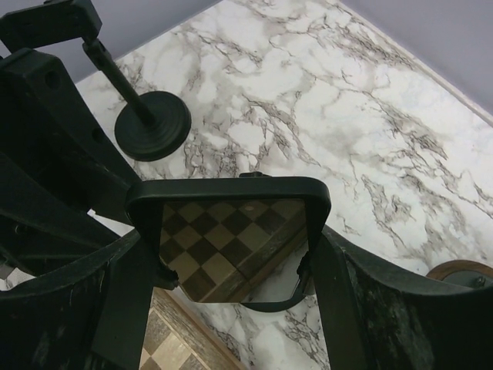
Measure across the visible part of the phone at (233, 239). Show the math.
Real size ≈ 7.0 cm
Endpoints: (146, 241), (317, 238)
Apparent size = √((317 - 146)² + (241 - 238)²) = 171 px
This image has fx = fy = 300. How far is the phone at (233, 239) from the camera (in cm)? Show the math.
Depth = focal length × real size / apparent size = 300 × 7.0 / 171 = 12.3 cm
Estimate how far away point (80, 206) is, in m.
0.19
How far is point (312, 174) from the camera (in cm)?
37.6
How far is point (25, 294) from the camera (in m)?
0.07
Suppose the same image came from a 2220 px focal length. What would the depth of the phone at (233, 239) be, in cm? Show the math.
Depth = focal length × real size / apparent size = 2220 × 7.0 / 171 = 90.9 cm
